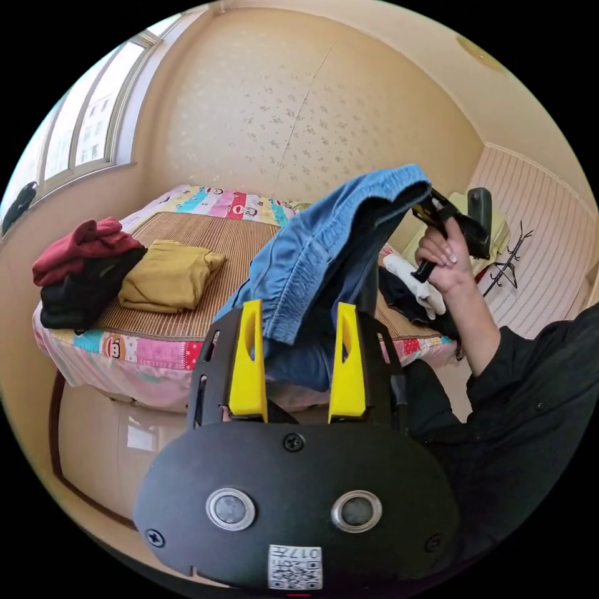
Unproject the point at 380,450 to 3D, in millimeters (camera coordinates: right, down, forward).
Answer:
(25, 46, 42)

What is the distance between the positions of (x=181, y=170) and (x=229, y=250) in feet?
4.15

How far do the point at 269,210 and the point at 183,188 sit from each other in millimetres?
806

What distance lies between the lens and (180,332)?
31.9 cm

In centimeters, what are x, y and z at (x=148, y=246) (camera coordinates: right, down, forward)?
(-55.3, -21.5, 47.1)

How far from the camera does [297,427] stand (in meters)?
0.05

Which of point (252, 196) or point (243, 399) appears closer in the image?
point (243, 399)

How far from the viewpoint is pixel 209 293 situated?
422 millimetres

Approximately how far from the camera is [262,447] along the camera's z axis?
4.4 cm

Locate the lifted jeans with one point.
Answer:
[324,262]

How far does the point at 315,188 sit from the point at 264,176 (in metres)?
0.45

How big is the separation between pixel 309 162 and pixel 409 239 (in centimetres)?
143.1

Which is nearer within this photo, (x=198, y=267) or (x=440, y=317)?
(x=198, y=267)

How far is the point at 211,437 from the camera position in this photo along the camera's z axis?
0.04 metres

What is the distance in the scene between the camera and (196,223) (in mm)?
693

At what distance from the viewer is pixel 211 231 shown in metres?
0.68

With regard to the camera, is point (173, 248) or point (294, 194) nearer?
point (173, 248)

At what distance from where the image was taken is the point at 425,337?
0.59 metres
